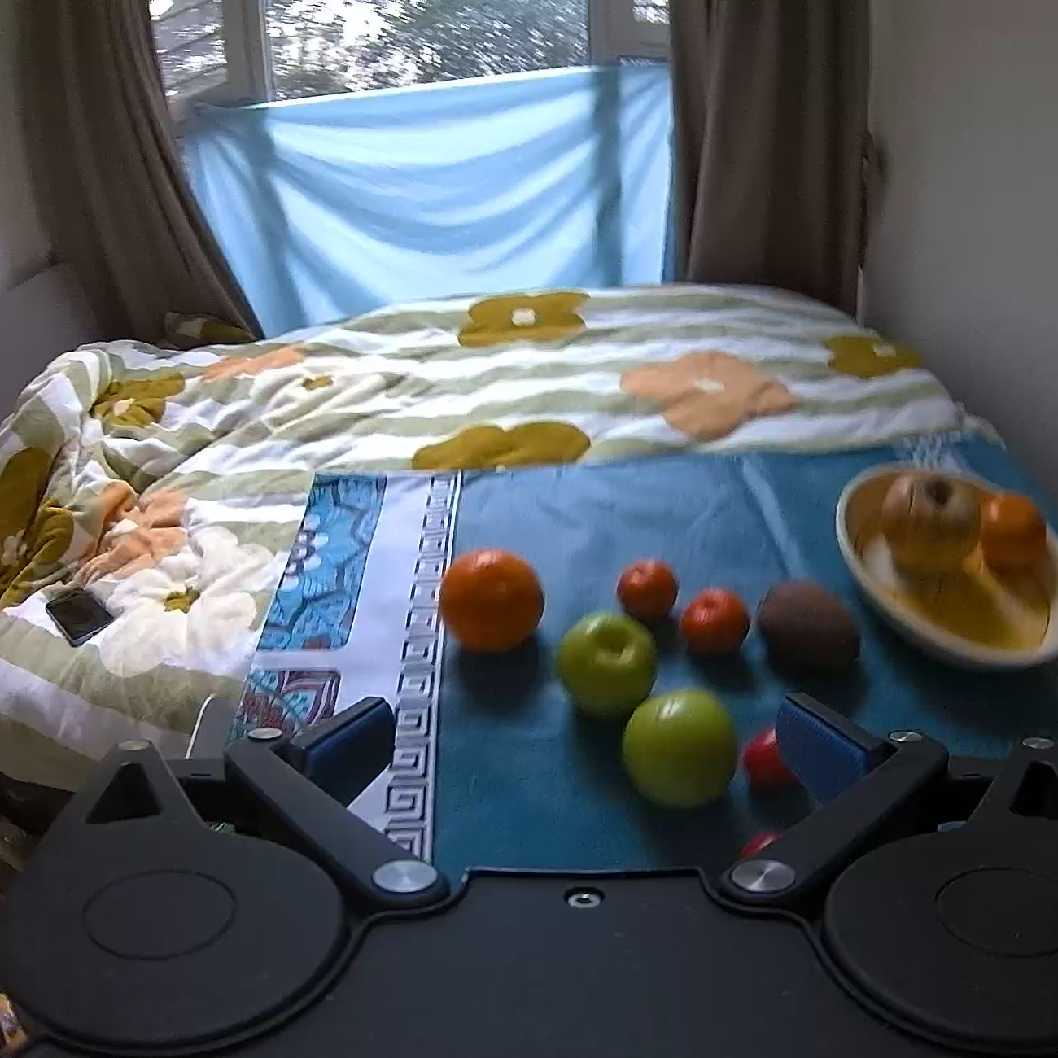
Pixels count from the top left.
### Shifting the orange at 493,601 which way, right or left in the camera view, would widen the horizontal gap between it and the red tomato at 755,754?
Left

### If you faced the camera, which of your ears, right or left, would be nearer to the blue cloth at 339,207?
Right

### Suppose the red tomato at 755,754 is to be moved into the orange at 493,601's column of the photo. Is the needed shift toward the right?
No

